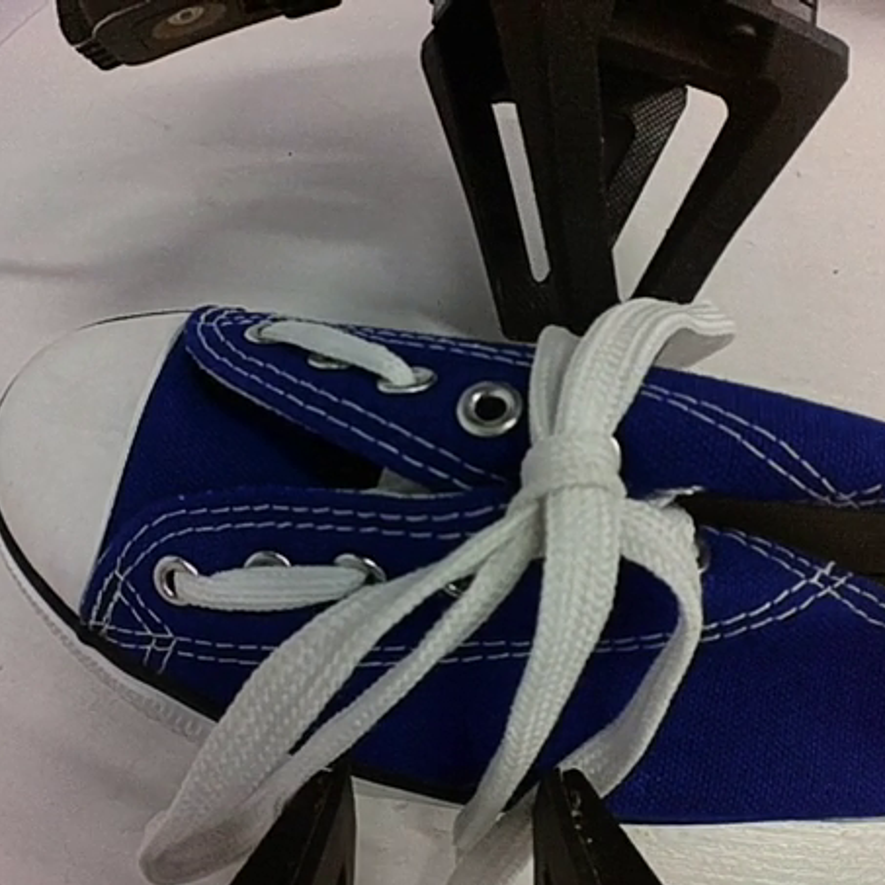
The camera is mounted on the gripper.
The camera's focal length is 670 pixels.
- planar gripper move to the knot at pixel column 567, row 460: 14 mm to the right and 51 mm up
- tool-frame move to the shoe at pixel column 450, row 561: 1 mm to the left, 37 mm up and 11 mm forward
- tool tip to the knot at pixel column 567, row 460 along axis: 12 mm
